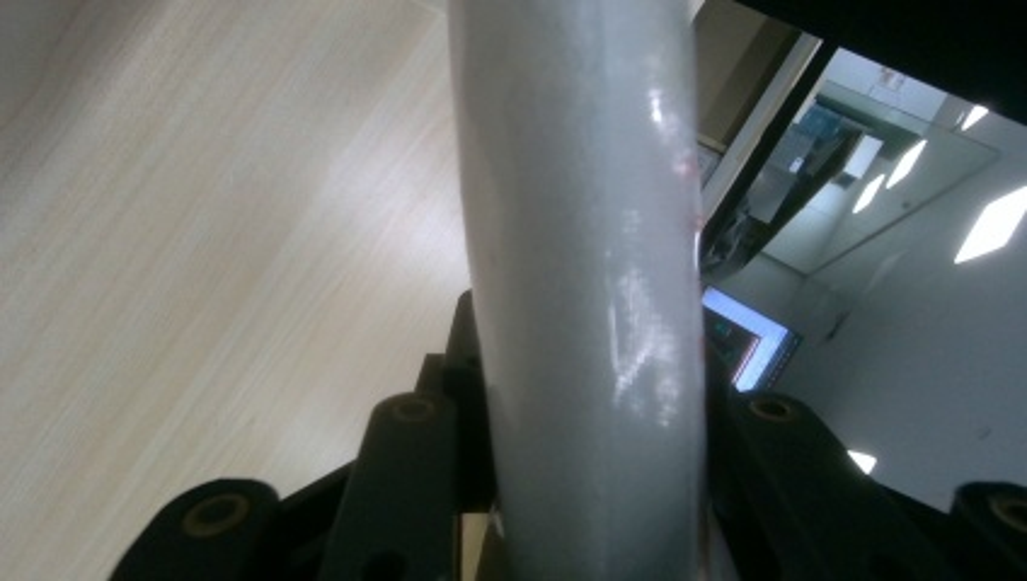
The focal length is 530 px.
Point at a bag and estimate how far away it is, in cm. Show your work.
Pixel: (582, 279)
Edge pixels: (473, 296), (698, 283)
Size in the image = √((698 - 473)² + (296 - 283)²) = 225 px
True size ≈ 2.9 cm
Depth = focal length · true size / size in the image = 530 · 2.9 / 225 = 6.8 cm
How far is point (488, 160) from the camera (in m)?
0.065
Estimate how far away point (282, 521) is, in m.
0.063
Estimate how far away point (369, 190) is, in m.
0.295
